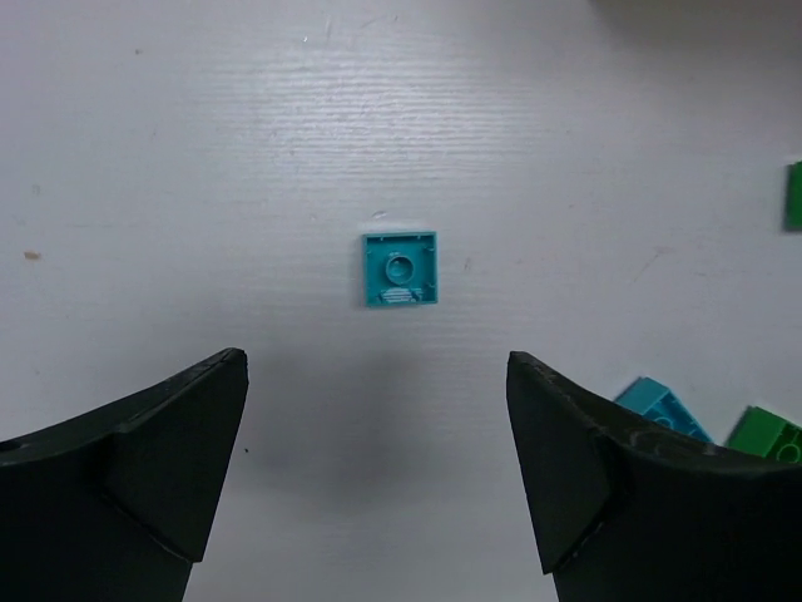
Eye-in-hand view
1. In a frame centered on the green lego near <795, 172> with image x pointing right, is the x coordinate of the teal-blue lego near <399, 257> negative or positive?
Negative
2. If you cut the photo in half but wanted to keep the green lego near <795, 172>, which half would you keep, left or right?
Right
